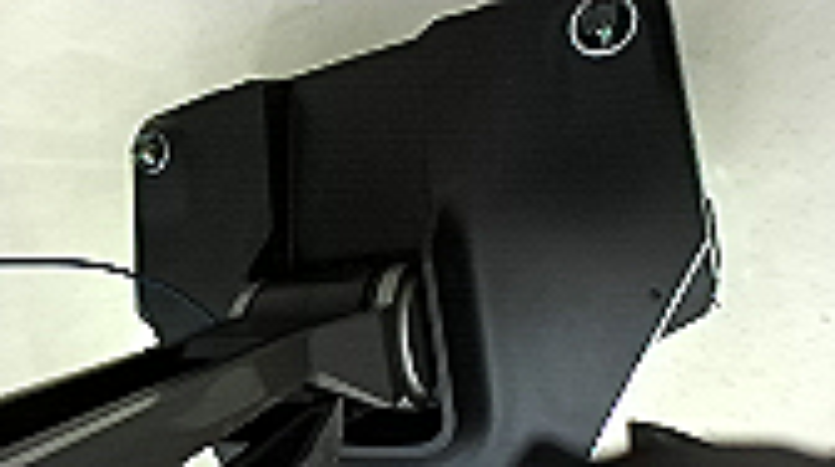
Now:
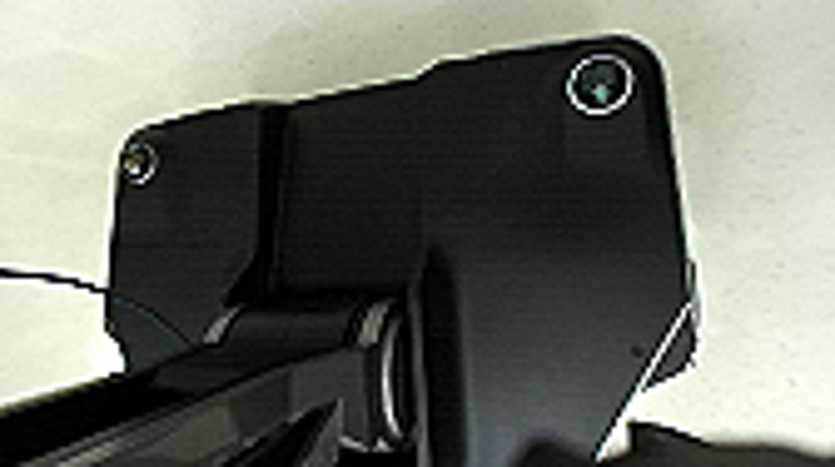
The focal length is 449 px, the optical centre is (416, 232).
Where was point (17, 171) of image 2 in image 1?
[43, 173]
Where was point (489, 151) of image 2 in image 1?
[492, 106]
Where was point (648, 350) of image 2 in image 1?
[668, 290]
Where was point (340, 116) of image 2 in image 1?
[341, 86]
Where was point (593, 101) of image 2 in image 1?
[598, 43]
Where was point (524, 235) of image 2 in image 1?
[534, 188]
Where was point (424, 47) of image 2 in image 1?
[424, 5]
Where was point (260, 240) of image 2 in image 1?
[275, 217]
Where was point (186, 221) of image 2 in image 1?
[202, 204]
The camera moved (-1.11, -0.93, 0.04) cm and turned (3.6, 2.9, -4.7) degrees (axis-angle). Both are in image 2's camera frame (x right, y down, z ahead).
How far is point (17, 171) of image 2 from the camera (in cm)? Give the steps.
Match in image 1: (43, 173)
Lens distortion: small
Corrected for the turn = (43, 173) rotated by (-3.6, -2.9, 4.7) degrees = (12, 167)
Parallax in x = 12 - 17 = -5 px, too small to triangulate
Depth ≈ 104.4 cm
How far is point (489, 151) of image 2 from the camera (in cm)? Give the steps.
Match in image 1: (492, 106)
Lens distortion: small
Corrected for the turn = (492, 106) rotated by (-3.6, -2.9, 4.7) degrees = (477, 142)
Parallax in x = 477 - 489 = -12 px
Pixels from centre = 477 - 416 = 61 px
Depth = (focal length · move right - pixels from centre · move ahead) / parallax = (449 · (-1.11) - 61 · 0.04) / (-12) = (-498.39 - 2.44) / (-12) = -500.83 / (-12) = 41.7 cm
